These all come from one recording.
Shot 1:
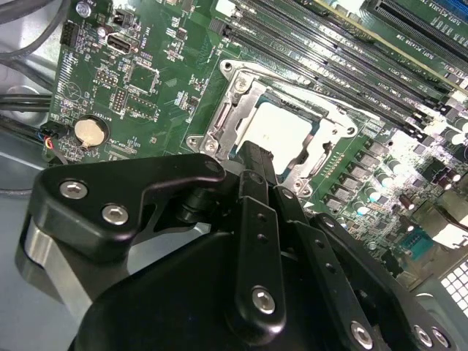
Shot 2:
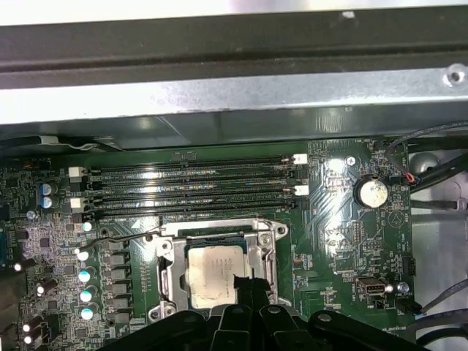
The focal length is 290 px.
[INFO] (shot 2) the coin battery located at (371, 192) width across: 24 millimetres
